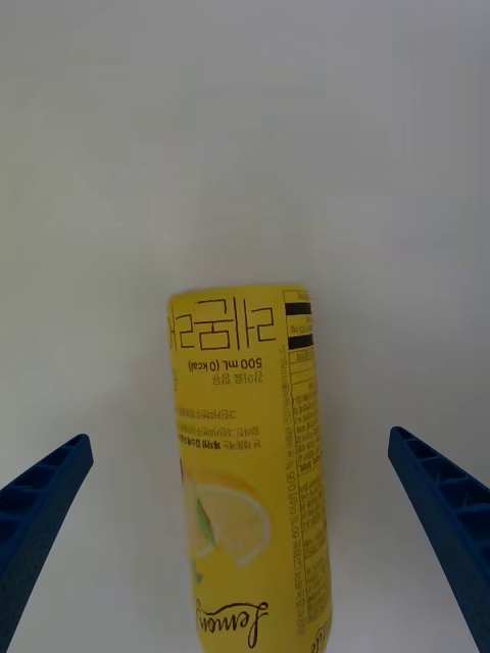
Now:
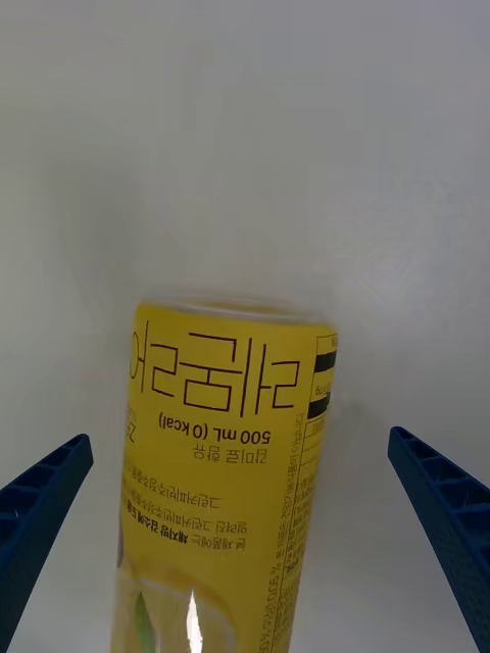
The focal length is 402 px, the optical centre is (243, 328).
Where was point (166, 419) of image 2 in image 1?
[193, 364]
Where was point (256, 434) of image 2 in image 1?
[251, 360]
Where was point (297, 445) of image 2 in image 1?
[284, 368]
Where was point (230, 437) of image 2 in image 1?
[234, 365]
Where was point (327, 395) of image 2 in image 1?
[307, 334]
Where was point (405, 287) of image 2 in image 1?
[367, 256]
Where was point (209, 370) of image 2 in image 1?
[212, 323]
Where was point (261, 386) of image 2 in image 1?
[248, 327]
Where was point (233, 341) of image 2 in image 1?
[223, 300]
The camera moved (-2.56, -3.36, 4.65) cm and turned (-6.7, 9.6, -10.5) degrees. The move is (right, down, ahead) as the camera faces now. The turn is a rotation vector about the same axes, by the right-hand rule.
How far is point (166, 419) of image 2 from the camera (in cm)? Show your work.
Match in image 1: (193, 364)
Lens distortion: small
Corrected for the turn = (193, 364) rotated by (6.7, -9.6, 10.5) degrees = (121, 301)
Parallax in y = 301 - 419 = -118 px
Pixels from centre = 301 - 328 = -27 px
Depth = (focal length * move down - pixels from centre * move ahead) / parallax = (402 * (-3.36) - (-27) * 4.65) / (-118) = (-1350.72 - (-125.55)) / (-118) = -1225.17 / (-118) = 10.4 cm
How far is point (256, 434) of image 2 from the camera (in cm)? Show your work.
Match in image 1: (251, 360)
Lens distortion: small
Corrected for the turn = (251, 360) rotated by (6.7, -9.6, 10.5) degrees = (182, 308)
Parallax in y = 308 - 434 = -126 px
Pixels from centre = 308 - 328 = -20 px
Depth = (focal length * move down - pixels from centre * move ahead) / parallax = (402 * (-3.36) - (-20) * 4.65) / (-126) = (-1350.72 - (-93)) / (-126) = -1257.72 / (-126) = 10.0 cm
